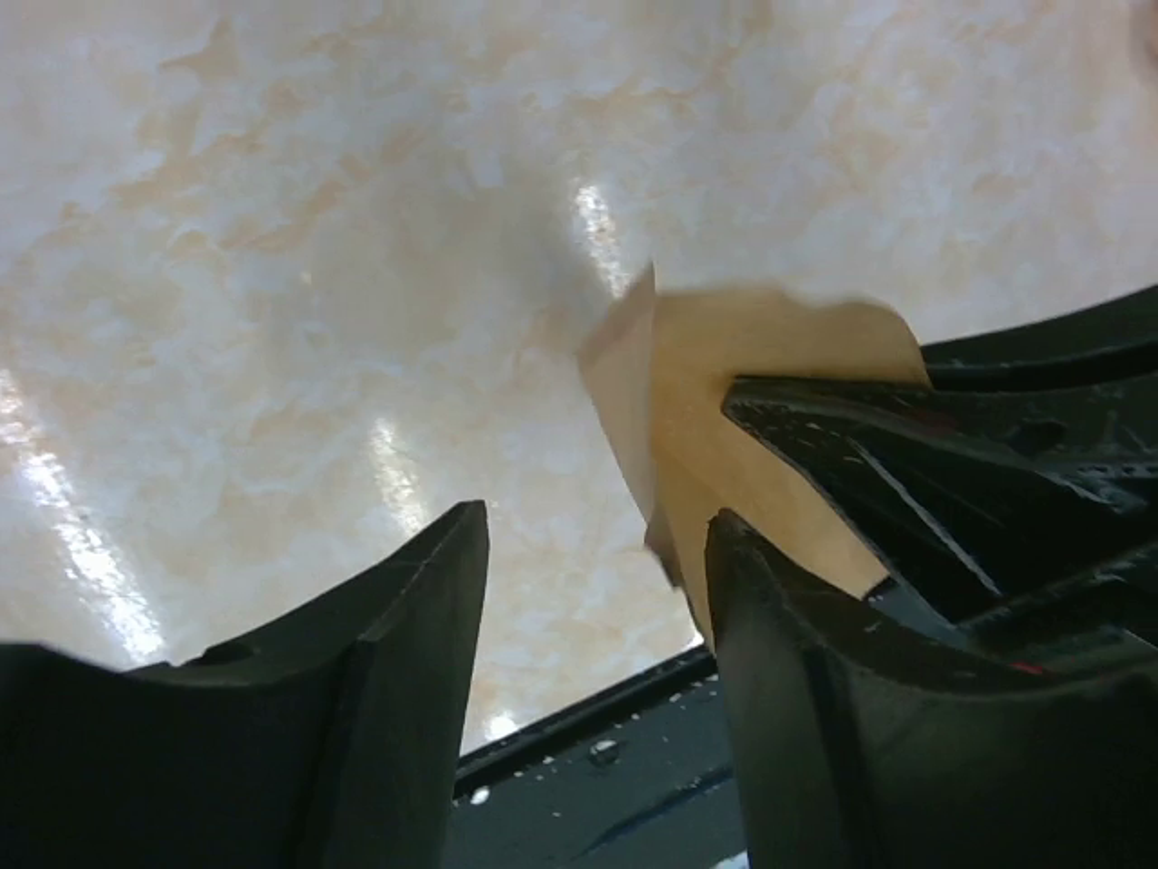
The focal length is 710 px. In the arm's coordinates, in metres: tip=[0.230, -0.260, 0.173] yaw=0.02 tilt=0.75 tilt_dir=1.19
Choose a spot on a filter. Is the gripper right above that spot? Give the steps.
Filter: at (688, 399)
Where the gripper would land: (468, 413)
Gap right in the image ~ 0.034 m
Gap up in the image ~ 0.021 m
Image right, in the arm's axes = (cos(yaw), sin(yaw)) = (cos(0.02), sin(0.02)) = (1.000, 0.020)
Image up, in the arm's axes = (-sin(yaw), cos(yaw)) = (-0.020, 1.000)
Move = gap right * image right + gap up * image up = 0.034 * (1.000, 0.020) + 0.021 * (-0.020, 1.000) = (0.034, 0.022) m
Goal = tip + move = (0.230, -0.260) + (0.034, 0.022) = (0.264, -0.238) m
Length of the move = sqrt(0.034**2 + 0.022**2) = 0.040 m
Lined up (within 0.02 m)? 0.040 >= 0.02, so no
